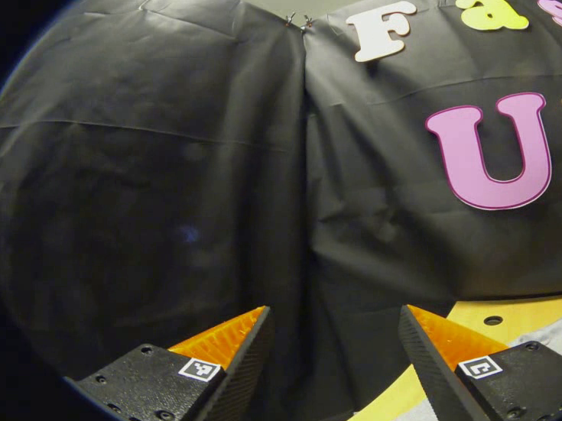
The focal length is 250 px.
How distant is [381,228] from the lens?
0.635 metres

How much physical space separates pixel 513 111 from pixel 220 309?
830 millimetres

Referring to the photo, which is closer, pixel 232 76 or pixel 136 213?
pixel 136 213

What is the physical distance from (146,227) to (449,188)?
0.674 metres

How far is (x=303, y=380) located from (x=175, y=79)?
0.954 m

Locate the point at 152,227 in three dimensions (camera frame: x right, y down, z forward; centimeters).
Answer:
(-22.1, 3.4, 37.6)

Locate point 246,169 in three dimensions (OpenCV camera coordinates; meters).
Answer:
(-0.078, -0.101, 0.529)

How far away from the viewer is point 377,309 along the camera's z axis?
636 millimetres

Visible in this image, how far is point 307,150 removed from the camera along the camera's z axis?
2.356 ft

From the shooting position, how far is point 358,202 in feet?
2.158

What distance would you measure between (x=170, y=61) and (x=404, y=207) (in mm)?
711

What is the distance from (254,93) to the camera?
55.7 cm

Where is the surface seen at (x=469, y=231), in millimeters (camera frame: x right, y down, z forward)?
(473, 70, 485)

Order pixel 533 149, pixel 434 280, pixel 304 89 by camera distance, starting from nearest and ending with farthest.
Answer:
pixel 533 149 → pixel 434 280 → pixel 304 89

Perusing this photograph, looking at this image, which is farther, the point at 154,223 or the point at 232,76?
the point at 232,76

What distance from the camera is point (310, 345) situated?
64.1cm

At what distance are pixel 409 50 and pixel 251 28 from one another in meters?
0.504

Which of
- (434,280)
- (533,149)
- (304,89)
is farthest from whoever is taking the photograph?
(304,89)

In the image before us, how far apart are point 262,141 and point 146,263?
40.1 centimetres

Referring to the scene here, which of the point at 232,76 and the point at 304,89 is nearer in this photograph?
the point at 232,76

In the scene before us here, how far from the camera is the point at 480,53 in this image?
36.1 centimetres

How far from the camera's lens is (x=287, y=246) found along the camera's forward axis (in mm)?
594

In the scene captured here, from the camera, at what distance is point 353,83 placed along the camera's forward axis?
0.648m
